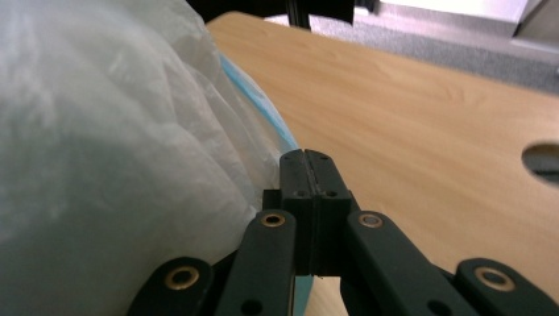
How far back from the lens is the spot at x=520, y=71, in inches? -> ~47 in.
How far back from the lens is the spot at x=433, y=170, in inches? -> ~10 in.
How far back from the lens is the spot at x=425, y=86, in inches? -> ~12 in.
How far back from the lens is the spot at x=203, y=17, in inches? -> ~48 in.
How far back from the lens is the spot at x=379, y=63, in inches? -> ~14 in.
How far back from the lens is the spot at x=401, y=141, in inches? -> ~11 in.
